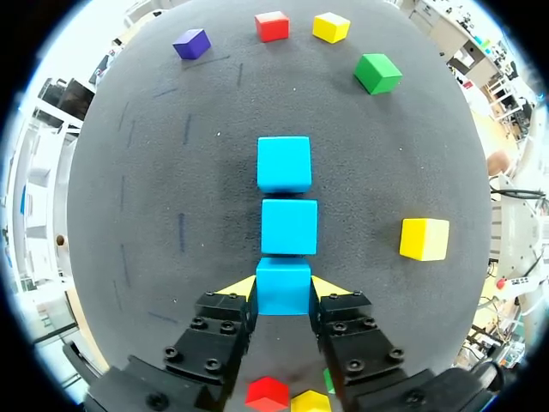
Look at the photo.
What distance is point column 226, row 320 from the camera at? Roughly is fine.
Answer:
6 centimetres or so.
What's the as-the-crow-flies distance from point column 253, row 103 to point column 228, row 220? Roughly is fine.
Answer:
Close to 10 centimetres.
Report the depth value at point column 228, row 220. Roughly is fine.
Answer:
The depth is 13 centimetres.
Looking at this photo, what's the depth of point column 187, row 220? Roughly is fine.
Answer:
Its depth is about 13 centimetres.
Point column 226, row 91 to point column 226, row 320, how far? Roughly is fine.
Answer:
Estimated: 17 centimetres.
